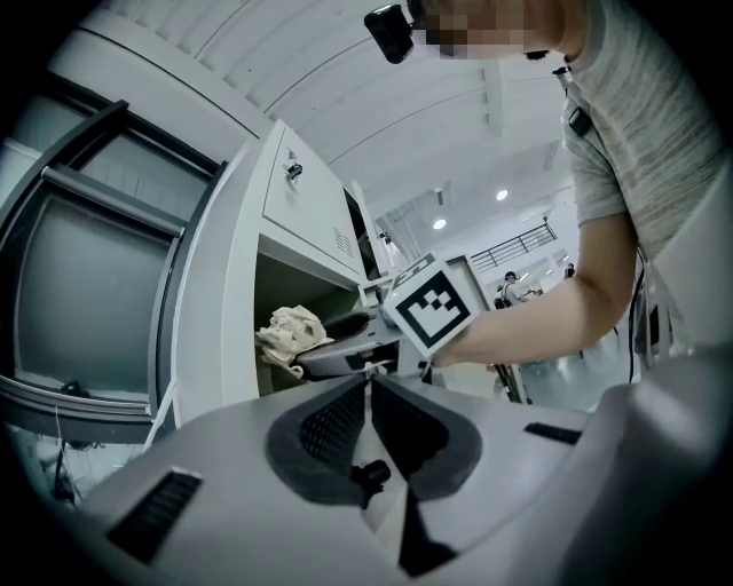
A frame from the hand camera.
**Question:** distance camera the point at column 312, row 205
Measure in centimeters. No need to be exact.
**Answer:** 33 cm.

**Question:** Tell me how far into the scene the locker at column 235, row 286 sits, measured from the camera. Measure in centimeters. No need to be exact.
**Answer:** That's 14 cm.

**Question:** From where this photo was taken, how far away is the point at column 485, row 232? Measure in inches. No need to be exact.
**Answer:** Around 186 in.

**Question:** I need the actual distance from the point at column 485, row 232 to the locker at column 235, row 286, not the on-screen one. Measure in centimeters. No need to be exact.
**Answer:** Somewhere around 631 cm.

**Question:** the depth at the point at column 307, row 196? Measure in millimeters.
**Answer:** Close to 320 mm.

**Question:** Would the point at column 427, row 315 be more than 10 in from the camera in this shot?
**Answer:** no

